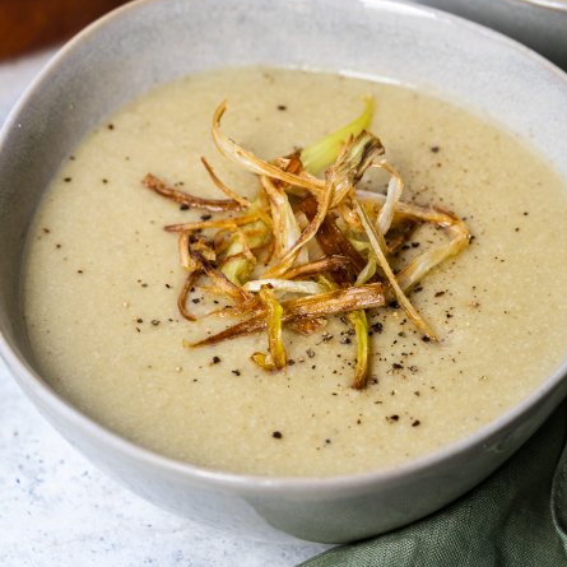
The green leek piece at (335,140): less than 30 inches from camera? yes
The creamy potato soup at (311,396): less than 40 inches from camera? yes
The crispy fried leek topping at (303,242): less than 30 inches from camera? yes
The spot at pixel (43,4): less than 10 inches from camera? no
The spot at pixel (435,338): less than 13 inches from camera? no
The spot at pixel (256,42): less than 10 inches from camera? no
